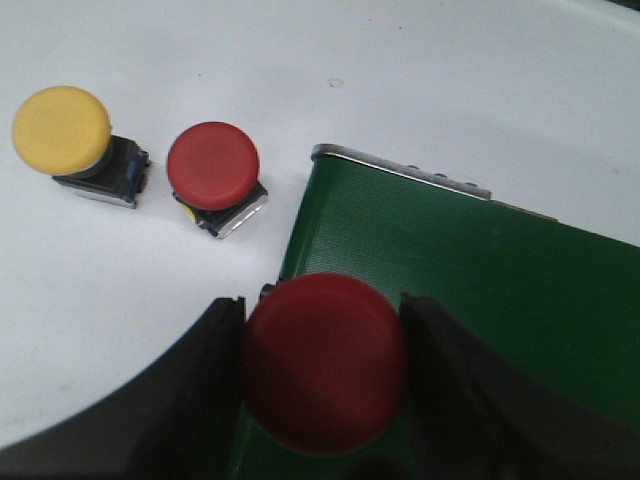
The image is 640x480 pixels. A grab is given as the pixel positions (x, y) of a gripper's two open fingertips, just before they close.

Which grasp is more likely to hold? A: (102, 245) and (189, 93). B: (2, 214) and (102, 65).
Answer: B

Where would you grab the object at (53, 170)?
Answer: [[35, 199], [135, 108]]

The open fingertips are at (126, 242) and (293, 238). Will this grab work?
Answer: No

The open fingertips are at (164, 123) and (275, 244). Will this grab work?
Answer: Yes

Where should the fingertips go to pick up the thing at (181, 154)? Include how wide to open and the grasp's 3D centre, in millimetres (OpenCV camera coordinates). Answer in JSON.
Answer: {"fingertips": [[157, 205], [279, 161]], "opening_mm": 61, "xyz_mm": [-48, -17, 235]}

